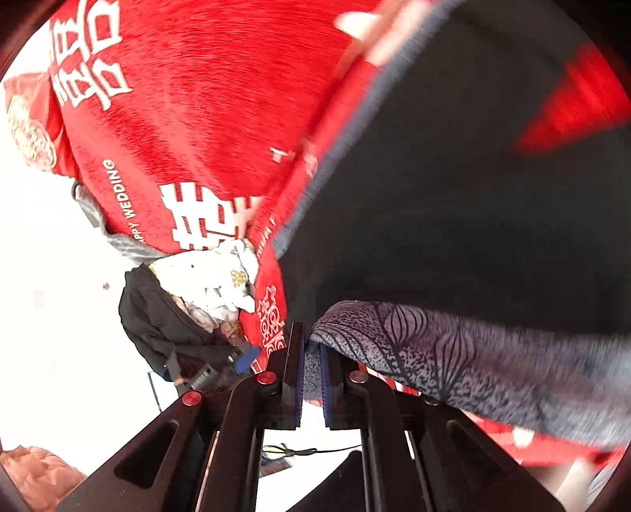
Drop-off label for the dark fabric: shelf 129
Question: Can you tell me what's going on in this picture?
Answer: A dark gripper is closing on a grey patterned edge of dark fabric lying over bright red cloth with white Chinese characters, with more crumpled fabric nearby.

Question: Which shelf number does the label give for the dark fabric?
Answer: The label gives shelf 129.

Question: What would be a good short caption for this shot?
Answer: Gripper pinching fabric over red bedding

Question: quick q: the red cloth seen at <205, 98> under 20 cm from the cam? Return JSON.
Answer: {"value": false}

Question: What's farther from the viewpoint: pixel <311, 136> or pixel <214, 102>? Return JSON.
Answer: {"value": "pixel <311, 136>"}

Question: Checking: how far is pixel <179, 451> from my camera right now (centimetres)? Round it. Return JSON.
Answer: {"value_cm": 4}

